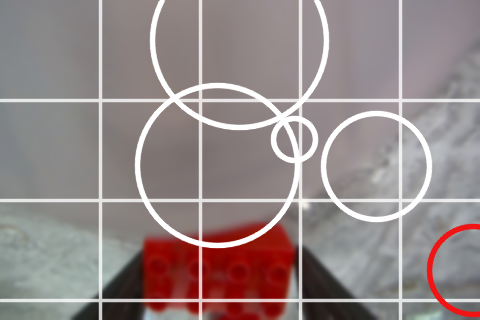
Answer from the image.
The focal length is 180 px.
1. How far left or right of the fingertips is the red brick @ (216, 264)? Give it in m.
0.003 meters left.
